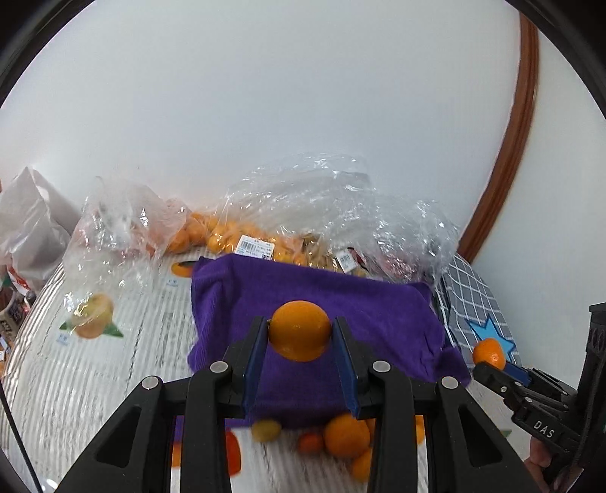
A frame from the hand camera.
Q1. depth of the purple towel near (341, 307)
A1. 333mm

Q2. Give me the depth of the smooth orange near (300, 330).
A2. 112mm

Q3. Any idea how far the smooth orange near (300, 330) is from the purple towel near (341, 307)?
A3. 231mm

